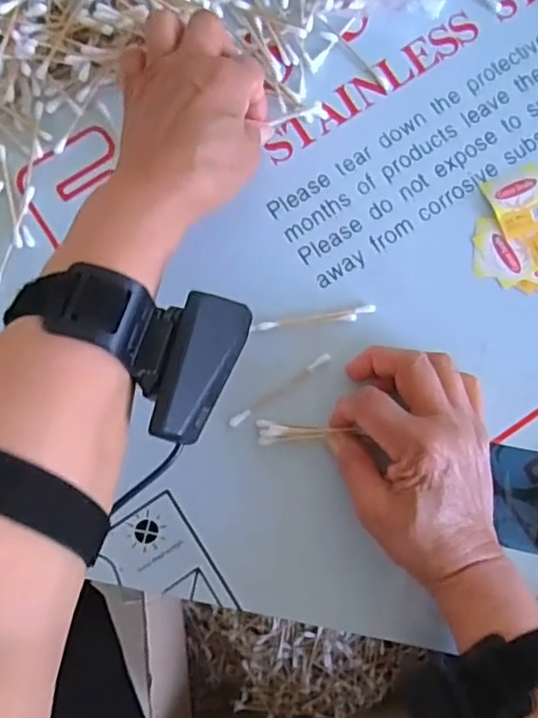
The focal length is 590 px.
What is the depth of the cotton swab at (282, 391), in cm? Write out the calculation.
Edge pixels: (229, 425), (330, 356)
True span ≈ 7.5 cm
Span in pixels = √((330 - 229)² + (425 - 356)²) = 122 px
Depth = focal length · true span / span in pixels = 590 · 7.5 / 122 = 36.3 cm
